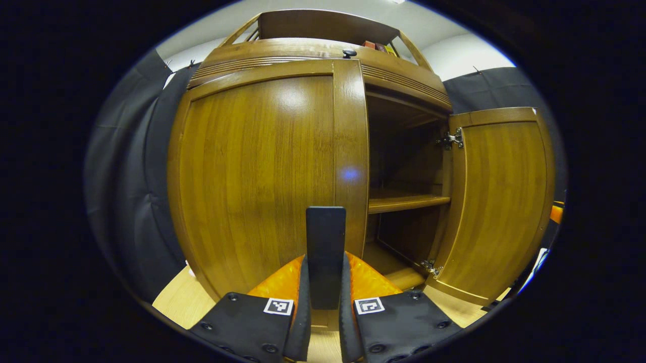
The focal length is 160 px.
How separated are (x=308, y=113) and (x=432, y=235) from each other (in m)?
0.40

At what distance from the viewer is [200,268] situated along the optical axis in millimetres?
195

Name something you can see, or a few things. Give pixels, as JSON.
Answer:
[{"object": "shoe cabinet", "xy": [323, 55]}]

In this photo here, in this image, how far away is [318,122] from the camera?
17.0cm

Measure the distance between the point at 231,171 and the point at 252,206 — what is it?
0.189 ft

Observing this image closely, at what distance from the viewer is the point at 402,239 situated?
1.416ft

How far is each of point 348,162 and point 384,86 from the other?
194mm

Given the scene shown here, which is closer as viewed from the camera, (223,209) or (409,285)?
(223,209)

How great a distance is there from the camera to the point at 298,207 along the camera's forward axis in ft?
0.59

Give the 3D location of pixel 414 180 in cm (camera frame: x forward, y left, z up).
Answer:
(40.9, -26.5, 1.2)

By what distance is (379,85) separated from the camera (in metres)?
0.22

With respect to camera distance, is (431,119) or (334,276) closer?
(334,276)

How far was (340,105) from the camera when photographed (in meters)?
0.16

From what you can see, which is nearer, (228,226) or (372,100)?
(228,226)

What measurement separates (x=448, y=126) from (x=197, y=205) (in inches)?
20.36

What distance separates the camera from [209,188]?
0.18 meters

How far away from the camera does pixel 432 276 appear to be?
10.53 inches

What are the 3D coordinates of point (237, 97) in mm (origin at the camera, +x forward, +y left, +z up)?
(169, 115, 135)
